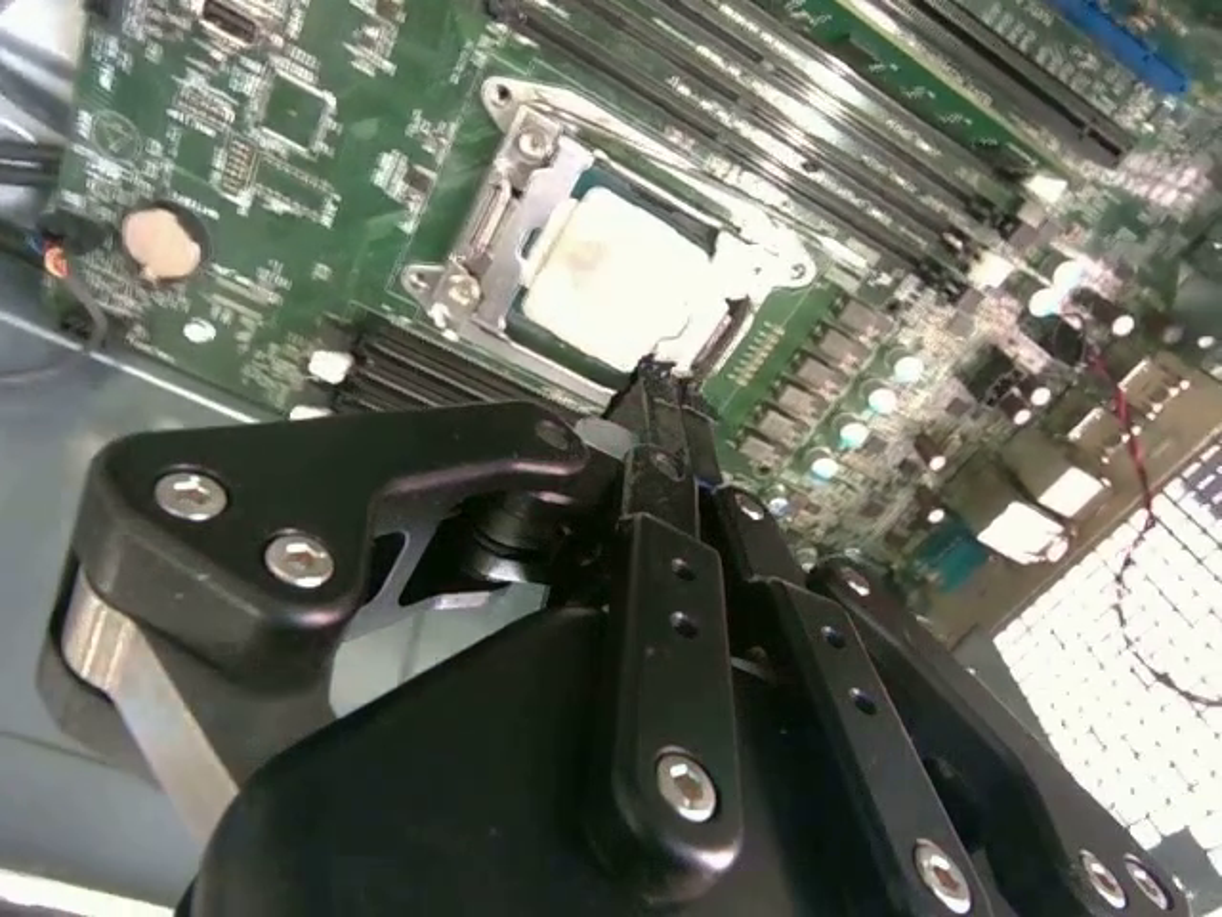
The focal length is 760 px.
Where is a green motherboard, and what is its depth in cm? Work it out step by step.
Position in the image: (860, 186)
Opposite edges: (84, 278), (1182, 278)
Apparent size = 1182 - 84 = 1098 px
Actual size ~ 32.1 cm
Depth = focal length * actual size / apparent size = 760 * 32.1 / 1098 = 22.2 cm
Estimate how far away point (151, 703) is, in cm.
6.7
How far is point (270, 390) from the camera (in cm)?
23.7
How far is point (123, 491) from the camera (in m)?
0.07
